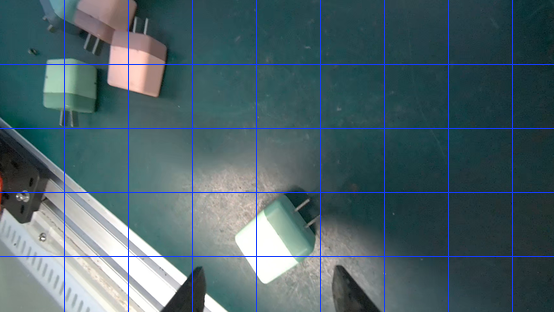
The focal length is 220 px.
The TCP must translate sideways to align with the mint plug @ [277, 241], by 0.4cm right.
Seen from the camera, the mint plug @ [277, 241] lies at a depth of 15.2cm.
